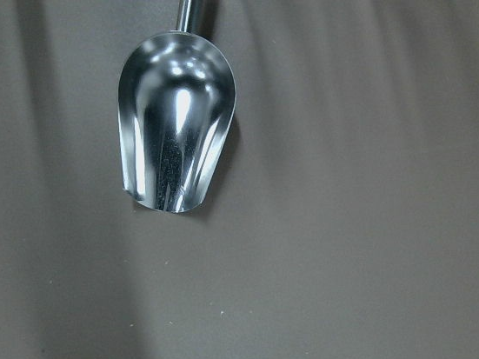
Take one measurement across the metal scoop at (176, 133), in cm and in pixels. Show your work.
True size ≈ 16.6 cm
Edge pixels: (176, 23), (176, 212)
Apparent size = 212 − 23 = 189 px
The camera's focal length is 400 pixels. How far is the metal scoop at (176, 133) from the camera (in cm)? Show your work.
Distance from the camera = focal length × true size ÷ apparent size = 400 × 16.6 ÷ 189 = 35.1 cm
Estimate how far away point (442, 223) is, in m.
0.39
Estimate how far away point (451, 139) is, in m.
0.39
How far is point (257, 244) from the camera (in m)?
0.37
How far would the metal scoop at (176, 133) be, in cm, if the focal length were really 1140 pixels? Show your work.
Distance from the camera = focal length × true size ÷ apparent size = 1140 × 16.6 ÷ 189 = 100.1 cm
